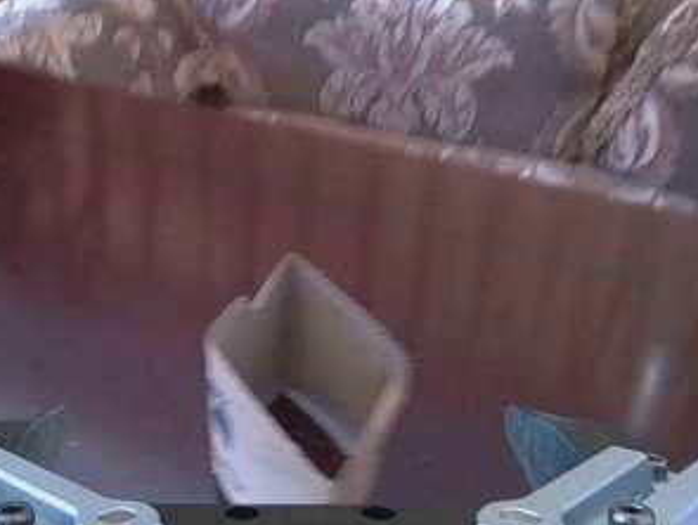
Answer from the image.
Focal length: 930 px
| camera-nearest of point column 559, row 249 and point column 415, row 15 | point column 559, row 249 |
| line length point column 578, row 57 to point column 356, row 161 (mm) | 966 |
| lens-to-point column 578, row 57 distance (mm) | 1368 |
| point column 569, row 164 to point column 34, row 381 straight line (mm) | 1162 |
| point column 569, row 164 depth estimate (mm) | 1395 |
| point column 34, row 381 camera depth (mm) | 335 |
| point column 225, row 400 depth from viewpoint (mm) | 273 |
